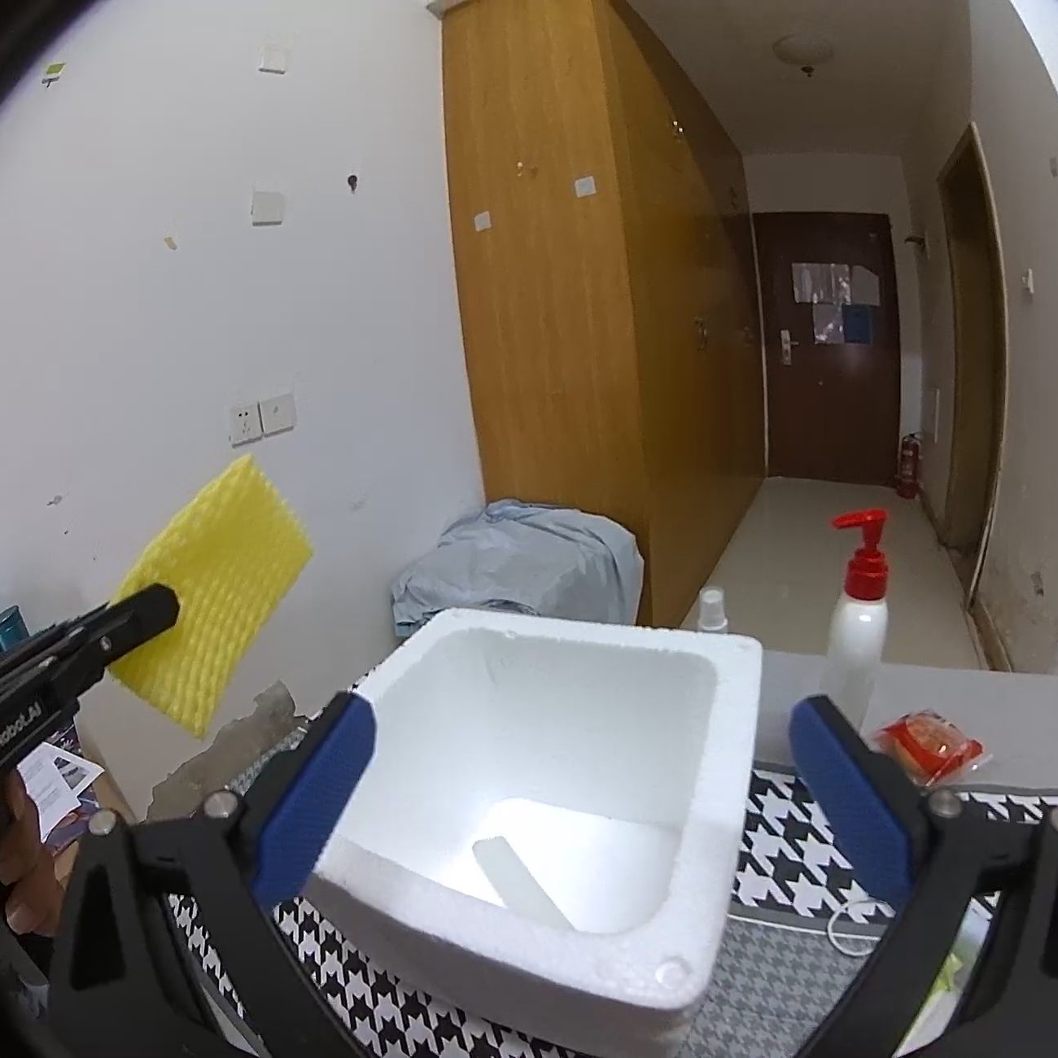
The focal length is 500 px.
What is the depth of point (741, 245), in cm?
258.1
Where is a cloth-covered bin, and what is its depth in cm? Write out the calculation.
Pixel: (524, 554)
Opposite edges: (398, 574), (641, 556)
Span in the image = √((641 - 398)² + (574 - 556)²) = 244 px
True span ≈ 70.3 cm
Depth = focal length × true span / span in the image = 500 × 70.3 / 244 = 144.1 cm
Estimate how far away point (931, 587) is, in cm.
189.4
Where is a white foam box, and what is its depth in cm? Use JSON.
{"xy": [581, 636], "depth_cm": 25.0}
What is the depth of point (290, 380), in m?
0.988
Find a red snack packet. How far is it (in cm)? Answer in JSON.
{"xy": [931, 737], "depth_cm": 29.6}
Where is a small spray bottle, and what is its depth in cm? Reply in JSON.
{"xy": [713, 611], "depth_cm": 34.0}
